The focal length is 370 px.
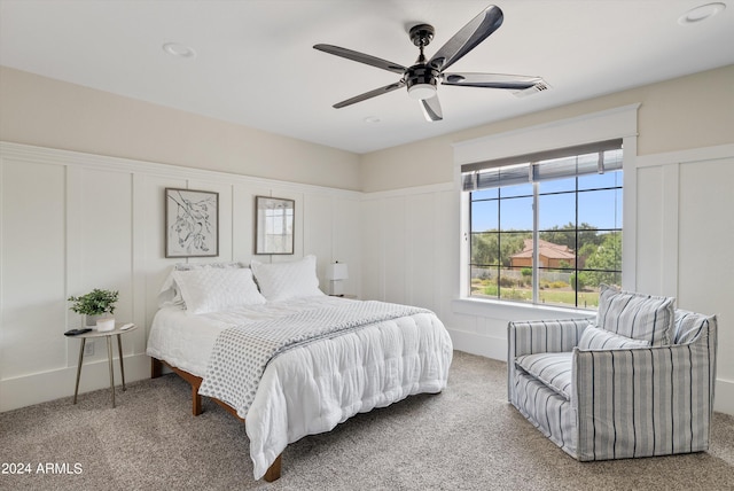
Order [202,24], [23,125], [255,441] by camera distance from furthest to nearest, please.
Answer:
[23,125], [202,24], [255,441]

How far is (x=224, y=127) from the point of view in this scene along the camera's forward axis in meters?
4.00

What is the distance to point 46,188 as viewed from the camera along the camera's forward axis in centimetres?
296

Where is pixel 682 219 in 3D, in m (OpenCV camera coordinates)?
(2.53, -0.21, 2.94)

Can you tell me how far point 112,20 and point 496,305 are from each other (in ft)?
13.1

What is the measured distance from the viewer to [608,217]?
3.44 metres

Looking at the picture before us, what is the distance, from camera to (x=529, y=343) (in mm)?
2824

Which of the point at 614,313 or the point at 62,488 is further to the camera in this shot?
the point at 614,313

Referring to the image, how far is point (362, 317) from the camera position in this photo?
2.79 meters

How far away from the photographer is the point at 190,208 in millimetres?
3721

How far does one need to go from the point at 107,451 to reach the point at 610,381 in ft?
9.99

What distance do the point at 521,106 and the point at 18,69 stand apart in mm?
4243

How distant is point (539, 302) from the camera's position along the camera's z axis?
3.88 meters

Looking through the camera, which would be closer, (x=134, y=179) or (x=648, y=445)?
(x=648, y=445)

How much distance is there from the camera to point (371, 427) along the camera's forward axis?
256cm

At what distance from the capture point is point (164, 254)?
3570 millimetres

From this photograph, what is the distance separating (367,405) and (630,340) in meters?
1.75

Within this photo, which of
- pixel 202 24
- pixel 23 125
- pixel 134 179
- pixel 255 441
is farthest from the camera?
pixel 134 179

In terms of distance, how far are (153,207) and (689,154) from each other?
4.65 metres

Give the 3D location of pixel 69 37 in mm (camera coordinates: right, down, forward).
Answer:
(-1931, -1351, 2385)

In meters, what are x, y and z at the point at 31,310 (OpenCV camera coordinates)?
(-2.65, 0.51, 2.90)

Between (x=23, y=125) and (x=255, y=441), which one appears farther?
(x=23, y=125)

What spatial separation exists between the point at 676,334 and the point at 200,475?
2.96 m
